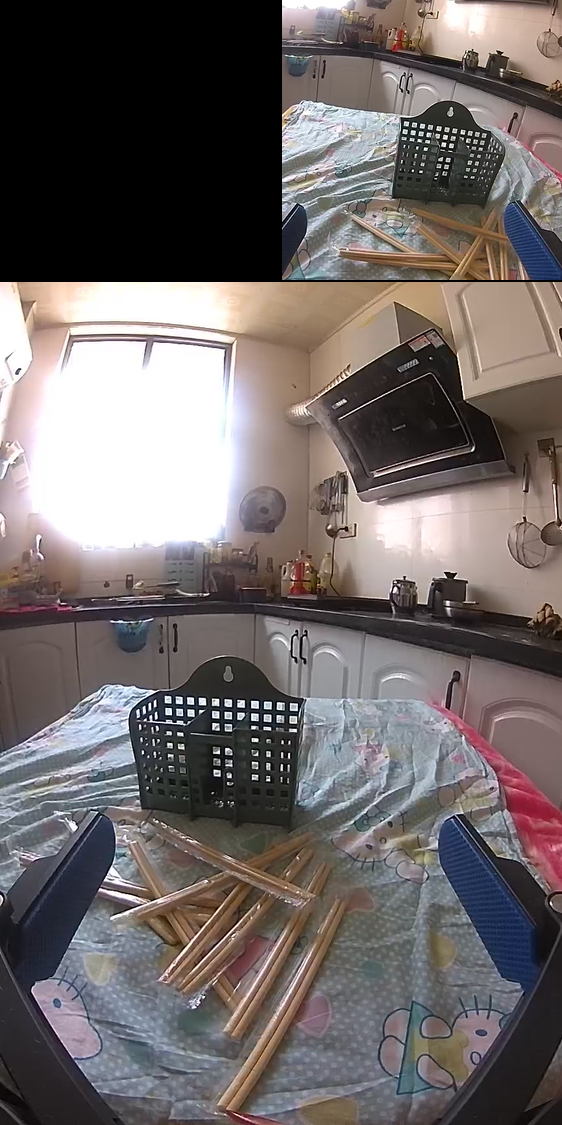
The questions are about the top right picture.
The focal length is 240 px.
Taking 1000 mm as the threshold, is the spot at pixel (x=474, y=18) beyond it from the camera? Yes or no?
yes
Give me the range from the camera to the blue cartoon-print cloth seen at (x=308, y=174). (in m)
0.393 m
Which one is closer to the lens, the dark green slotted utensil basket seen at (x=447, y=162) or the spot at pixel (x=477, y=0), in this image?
the dark green slotted utensil basket seen at (x=447, y=162)
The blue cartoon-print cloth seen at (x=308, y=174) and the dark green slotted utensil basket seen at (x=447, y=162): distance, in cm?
24.4 cm
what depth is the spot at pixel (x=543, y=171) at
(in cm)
60.8 cm
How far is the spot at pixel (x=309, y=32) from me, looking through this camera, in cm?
177.1 cm
